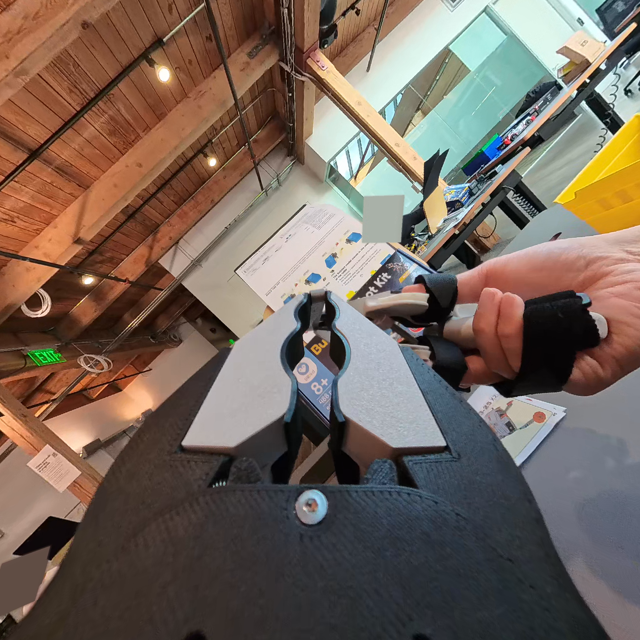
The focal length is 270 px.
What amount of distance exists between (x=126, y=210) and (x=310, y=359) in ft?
12.951

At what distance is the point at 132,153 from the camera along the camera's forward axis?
108.67 inches

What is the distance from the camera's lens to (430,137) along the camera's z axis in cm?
428.5

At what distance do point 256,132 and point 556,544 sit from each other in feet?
16.508

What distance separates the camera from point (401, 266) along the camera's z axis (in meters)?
0.496

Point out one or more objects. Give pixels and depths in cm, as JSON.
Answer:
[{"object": "grey table", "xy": [588, 519], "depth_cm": 20.4}]

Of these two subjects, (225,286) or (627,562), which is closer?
(627,562)

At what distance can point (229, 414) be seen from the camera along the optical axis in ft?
0.236

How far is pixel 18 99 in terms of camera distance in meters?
1.875

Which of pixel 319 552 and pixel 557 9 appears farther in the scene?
pixel 557 9

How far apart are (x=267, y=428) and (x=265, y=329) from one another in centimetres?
4.4

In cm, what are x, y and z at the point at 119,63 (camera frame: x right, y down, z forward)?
(-161.7, -206.2, 216.2)

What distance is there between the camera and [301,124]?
3.826 metres

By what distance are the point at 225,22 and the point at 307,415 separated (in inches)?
142.42

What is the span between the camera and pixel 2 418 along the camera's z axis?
262.2 centimetres

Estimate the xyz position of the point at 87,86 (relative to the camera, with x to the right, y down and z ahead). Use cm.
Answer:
(-182.9, -184.2, 211.5)

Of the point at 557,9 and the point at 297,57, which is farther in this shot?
the point at 557,9

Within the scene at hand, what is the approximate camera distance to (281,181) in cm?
467.7
